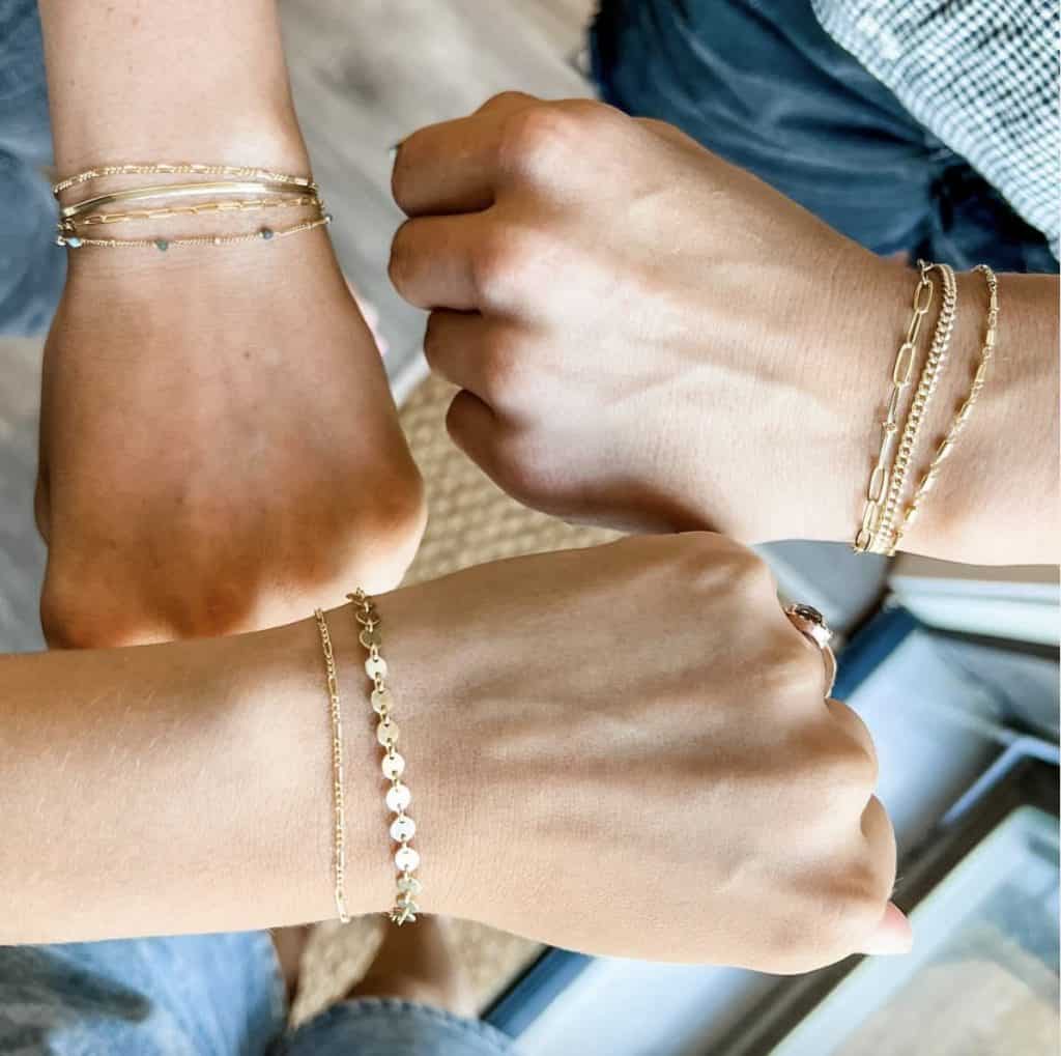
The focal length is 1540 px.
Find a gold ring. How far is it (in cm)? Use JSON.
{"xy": [815, 635], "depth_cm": 28.0}
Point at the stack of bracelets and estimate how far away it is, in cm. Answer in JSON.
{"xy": [905, 434], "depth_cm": 28.0}
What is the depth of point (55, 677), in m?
0.252
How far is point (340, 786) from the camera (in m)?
0.251
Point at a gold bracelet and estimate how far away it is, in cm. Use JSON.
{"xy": [389, 760], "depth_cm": 25.0}
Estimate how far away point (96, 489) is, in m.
0.293
